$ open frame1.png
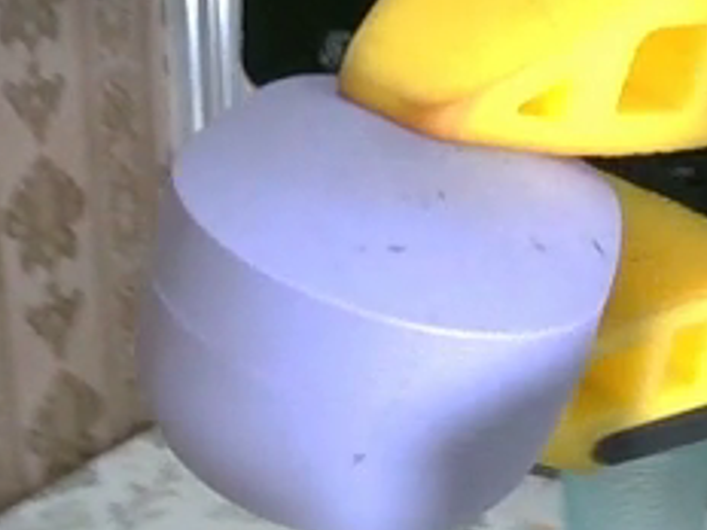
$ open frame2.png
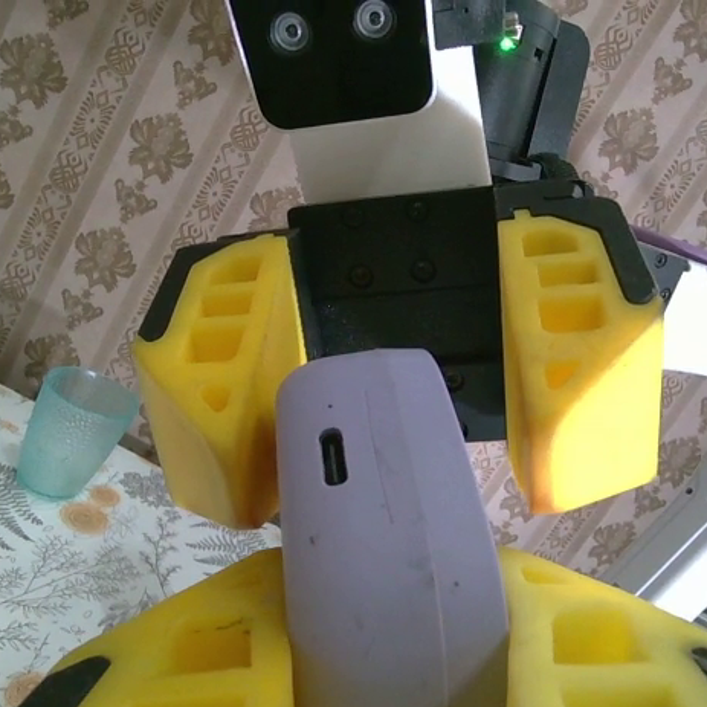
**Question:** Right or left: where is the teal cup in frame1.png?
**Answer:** right

